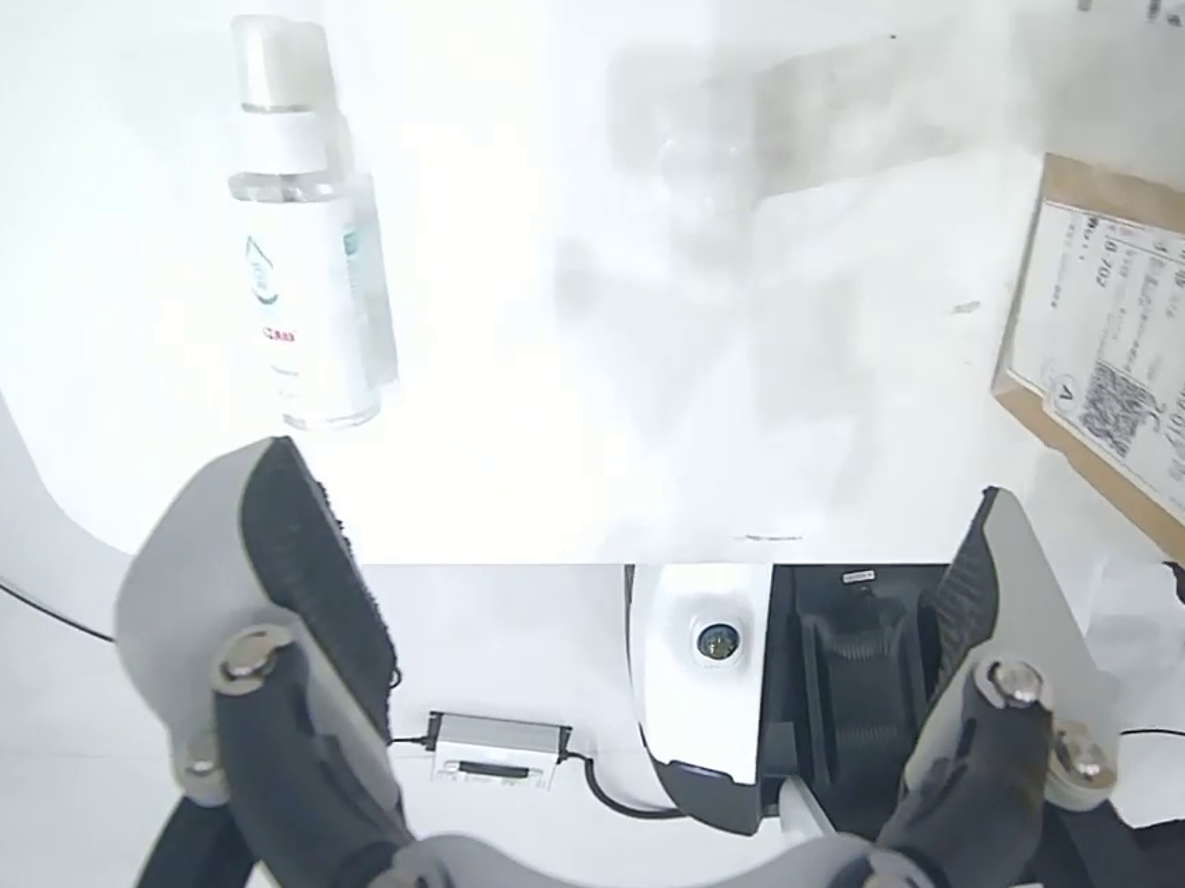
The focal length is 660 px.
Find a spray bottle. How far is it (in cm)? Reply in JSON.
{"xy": [298, 236], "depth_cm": 22.4}
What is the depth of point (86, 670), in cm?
119.1
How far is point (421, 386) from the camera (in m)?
0.29
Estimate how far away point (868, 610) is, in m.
0.88
